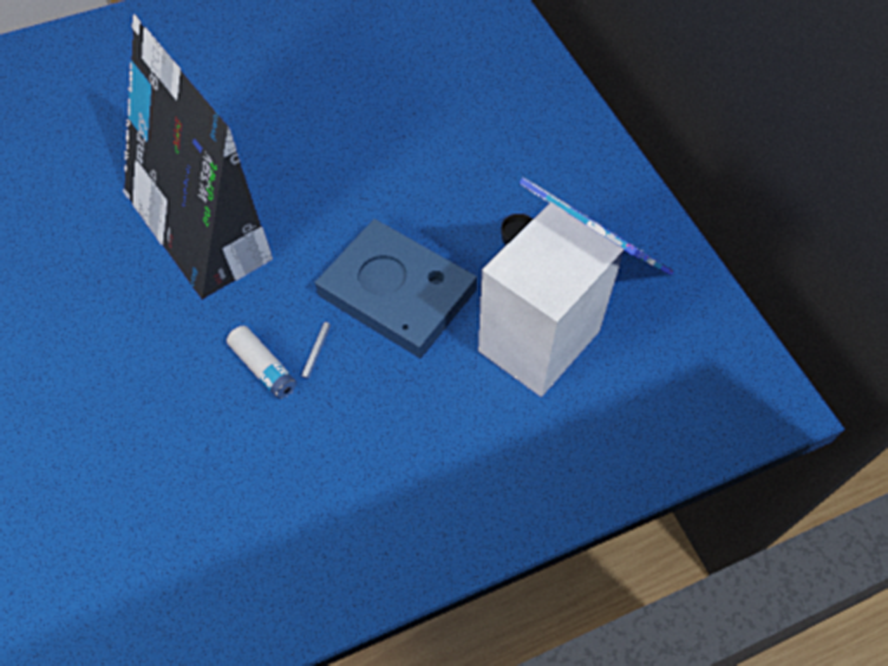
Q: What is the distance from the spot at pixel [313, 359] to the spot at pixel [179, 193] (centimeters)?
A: 18.4
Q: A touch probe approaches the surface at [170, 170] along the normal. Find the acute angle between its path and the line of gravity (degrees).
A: 67
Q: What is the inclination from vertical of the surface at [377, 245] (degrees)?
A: 90
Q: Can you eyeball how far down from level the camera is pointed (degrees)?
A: 60
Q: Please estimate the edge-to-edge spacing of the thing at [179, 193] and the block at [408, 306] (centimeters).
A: 6.0
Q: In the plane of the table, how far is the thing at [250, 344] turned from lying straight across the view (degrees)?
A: 48
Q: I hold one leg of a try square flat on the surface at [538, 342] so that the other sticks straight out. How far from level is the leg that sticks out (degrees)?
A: 0
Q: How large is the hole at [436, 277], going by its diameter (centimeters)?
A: 1.5
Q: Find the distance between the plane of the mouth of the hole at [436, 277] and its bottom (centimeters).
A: 1.5
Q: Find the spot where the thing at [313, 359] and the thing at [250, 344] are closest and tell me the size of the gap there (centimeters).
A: 0.9
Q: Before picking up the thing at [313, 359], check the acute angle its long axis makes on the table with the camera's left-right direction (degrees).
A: 74
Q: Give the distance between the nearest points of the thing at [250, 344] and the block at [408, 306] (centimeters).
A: 6.8
